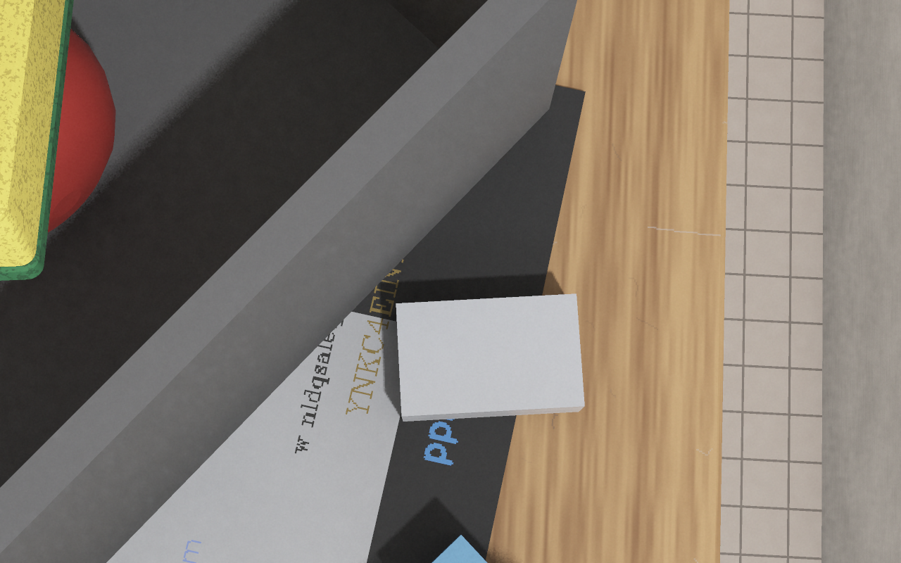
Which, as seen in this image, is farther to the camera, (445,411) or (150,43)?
(150,43)

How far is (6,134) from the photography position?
1.087 feet

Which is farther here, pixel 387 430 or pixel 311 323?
pixel 387 430

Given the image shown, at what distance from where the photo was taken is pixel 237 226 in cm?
45.2

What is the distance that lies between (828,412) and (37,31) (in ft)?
3.199

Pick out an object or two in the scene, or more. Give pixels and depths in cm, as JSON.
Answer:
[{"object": "block", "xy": [489, 357], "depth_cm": 43.0}]

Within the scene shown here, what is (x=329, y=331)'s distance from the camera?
446 mm

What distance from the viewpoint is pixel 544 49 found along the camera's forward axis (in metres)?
0.384

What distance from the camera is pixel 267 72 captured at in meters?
0.462

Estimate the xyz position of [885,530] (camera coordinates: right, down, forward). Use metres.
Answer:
(0.320, 0.184, 1.041)

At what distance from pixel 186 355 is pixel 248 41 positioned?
6.57 inches

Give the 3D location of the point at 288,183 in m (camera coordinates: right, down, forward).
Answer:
(-0.052, -0.032, 0.455)

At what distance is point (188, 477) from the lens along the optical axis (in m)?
0.440

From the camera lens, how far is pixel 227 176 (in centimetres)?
45.5

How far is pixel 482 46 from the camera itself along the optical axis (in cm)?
34.1

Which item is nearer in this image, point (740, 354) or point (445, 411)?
point (445, 411)

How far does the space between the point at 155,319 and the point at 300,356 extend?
0.160 feet

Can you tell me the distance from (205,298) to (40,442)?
0.138 m
